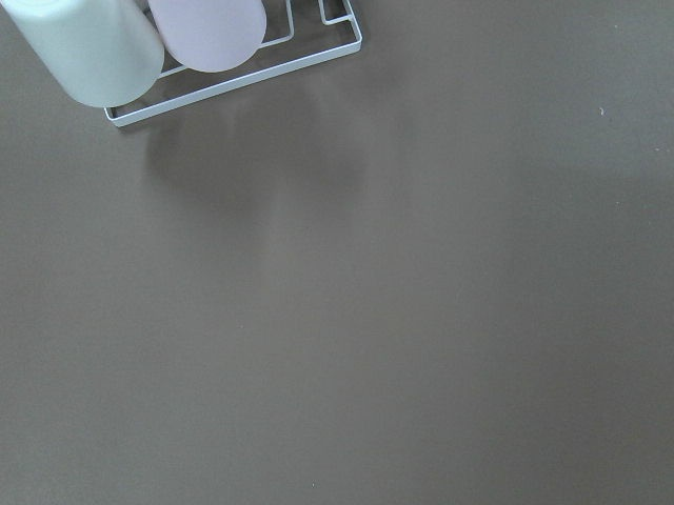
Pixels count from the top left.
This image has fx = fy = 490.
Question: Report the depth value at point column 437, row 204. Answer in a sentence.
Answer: I'd say 0.425 m.

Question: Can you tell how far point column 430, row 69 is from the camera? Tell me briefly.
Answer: Close to 0.442 m.

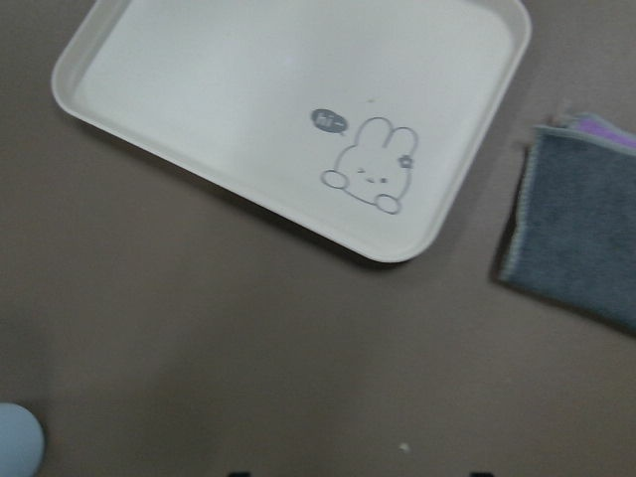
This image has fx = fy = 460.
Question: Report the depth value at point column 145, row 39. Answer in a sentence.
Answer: I'd say 0.357 m.

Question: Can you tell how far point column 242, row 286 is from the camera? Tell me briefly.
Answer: Close to 0.317 m.

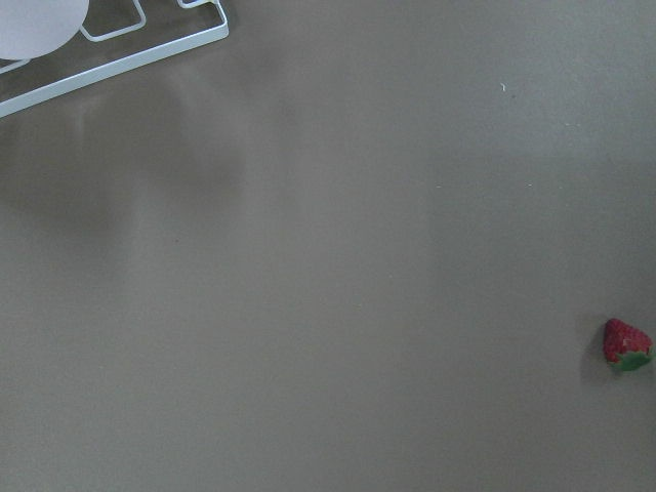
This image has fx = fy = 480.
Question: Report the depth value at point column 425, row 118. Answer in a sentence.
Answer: I'd say 0.379 m.

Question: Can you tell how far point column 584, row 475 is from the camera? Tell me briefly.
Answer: Close to 0.338 m.

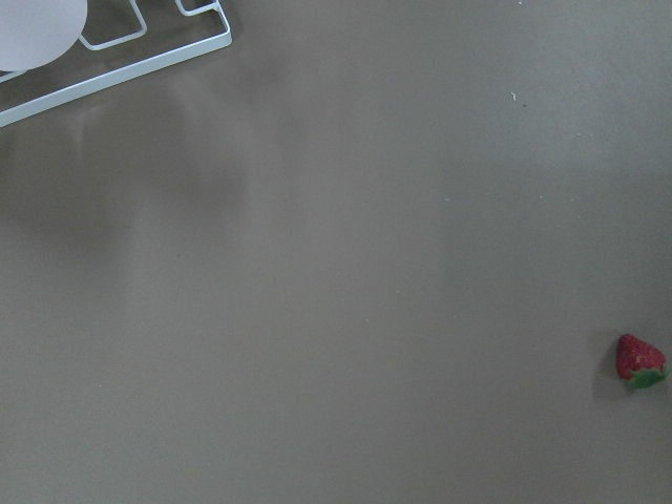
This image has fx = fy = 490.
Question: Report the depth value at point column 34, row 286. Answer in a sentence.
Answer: I'd say 0.329 m.

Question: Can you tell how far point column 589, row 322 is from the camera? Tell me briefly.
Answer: Close to 0.360 m.

